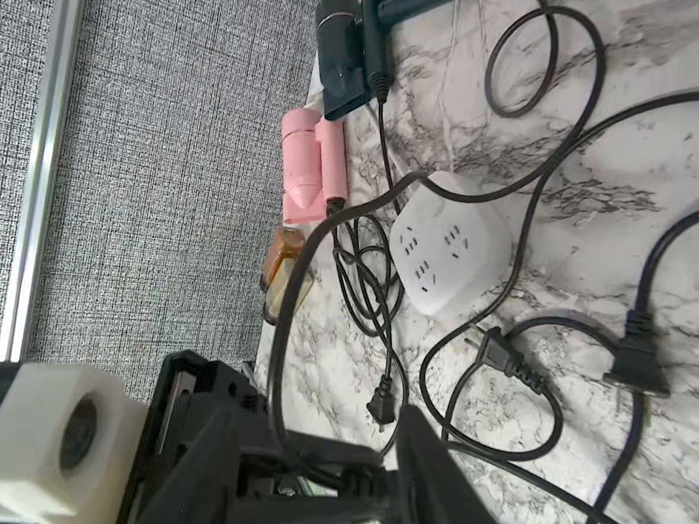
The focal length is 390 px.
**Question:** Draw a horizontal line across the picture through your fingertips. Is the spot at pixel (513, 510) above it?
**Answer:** no

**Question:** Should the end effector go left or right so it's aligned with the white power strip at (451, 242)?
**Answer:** right

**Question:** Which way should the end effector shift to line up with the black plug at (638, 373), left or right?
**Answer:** right

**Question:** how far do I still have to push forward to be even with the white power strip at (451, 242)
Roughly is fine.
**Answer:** 0.22 m

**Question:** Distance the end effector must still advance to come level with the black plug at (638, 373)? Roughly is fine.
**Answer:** 0.09 m

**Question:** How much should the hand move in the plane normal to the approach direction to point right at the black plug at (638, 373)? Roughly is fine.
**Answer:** right: 0.17 m, down: 0.08 m

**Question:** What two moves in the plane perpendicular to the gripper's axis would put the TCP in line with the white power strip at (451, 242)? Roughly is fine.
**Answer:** right: 0.11 m, down: 0.08 m

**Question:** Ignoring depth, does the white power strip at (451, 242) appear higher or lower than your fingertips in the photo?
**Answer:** higher

